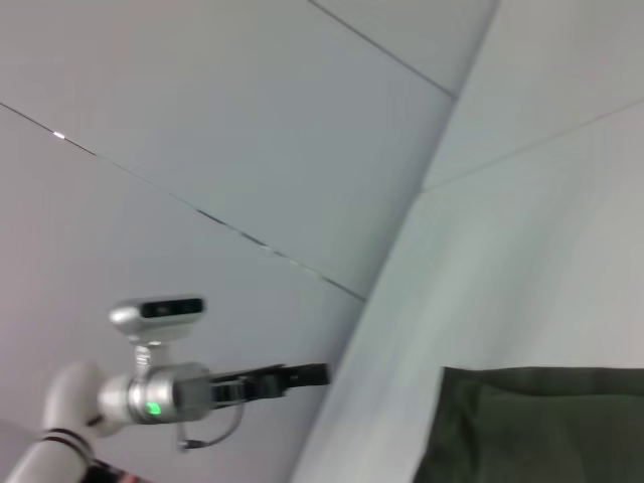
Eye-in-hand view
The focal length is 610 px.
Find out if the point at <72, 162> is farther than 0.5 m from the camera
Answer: Yes
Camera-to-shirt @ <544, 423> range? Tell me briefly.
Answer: Approximately 0.465 m.
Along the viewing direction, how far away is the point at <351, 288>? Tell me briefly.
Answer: 1.072 m.
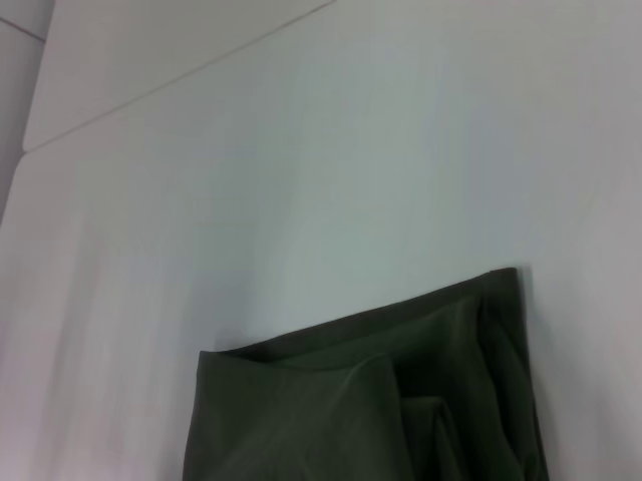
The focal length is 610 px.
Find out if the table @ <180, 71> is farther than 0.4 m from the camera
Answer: Yes
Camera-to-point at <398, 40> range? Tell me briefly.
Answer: Approximately 0.433 m.
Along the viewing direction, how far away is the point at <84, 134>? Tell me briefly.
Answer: 0.772 m.
